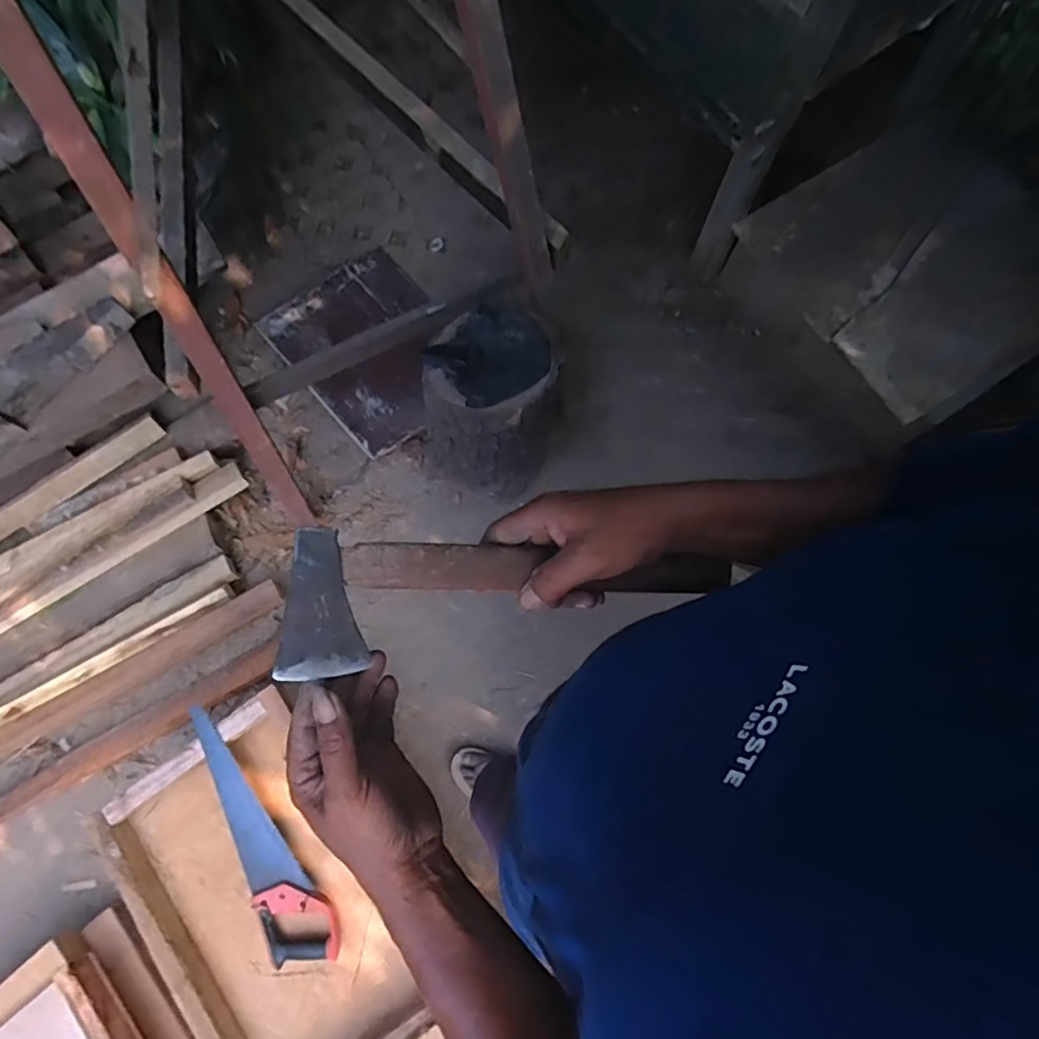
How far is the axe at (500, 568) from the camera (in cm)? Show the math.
Edges: (287, 583), (728, 583)
Real span ≈ 31.9 cm
Apparent span = 728 - 287 = 441 px
Focal length ≈ 610 px
Depth = focal length * real span / apparent span = 610 * 31.9 / 441 = 44.1 cm
